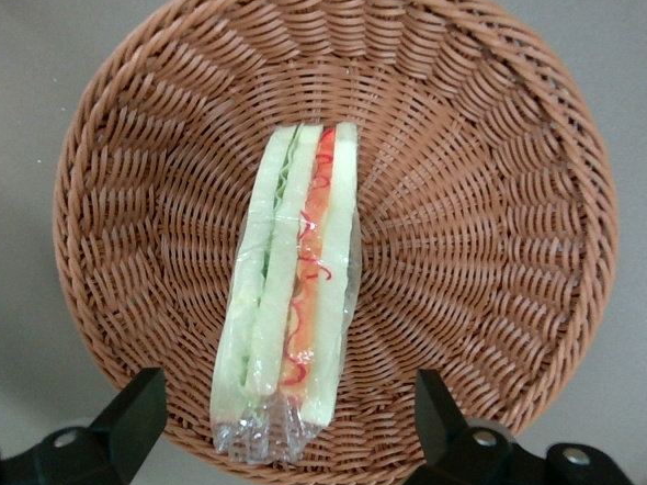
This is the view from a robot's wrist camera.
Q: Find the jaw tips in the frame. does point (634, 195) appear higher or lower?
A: Point (634, 195) is higher in the frame.
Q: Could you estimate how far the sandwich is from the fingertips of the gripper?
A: About 1.4 inches straight-line.
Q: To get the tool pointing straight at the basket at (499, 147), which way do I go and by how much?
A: 4.3 inches to the right and 3.5 inches up.
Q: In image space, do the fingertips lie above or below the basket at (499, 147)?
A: The fingertips appear below the basket at (499, 147) in the image.
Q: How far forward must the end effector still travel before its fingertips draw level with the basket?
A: Roughly 3.5 inches ahead of the tips.
